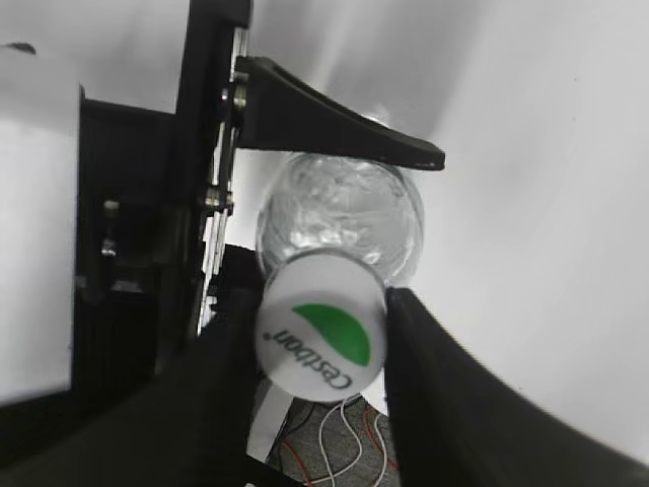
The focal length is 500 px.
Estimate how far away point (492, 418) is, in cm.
6.9
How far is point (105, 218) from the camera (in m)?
0.14
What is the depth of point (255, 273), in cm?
19.2
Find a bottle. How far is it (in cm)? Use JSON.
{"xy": [341, 228], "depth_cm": 16.0}
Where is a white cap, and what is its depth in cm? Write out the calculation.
Position in the image: (320, 320)
Endpoints: (320, 252), (320, 400)
Size in the image = 400 - 252 = 148 px
Actual size ≈ 3.3 cm
Distance = focal length · actual size / size in the image = 500 · 3.3 / 148 = 11.1 cm
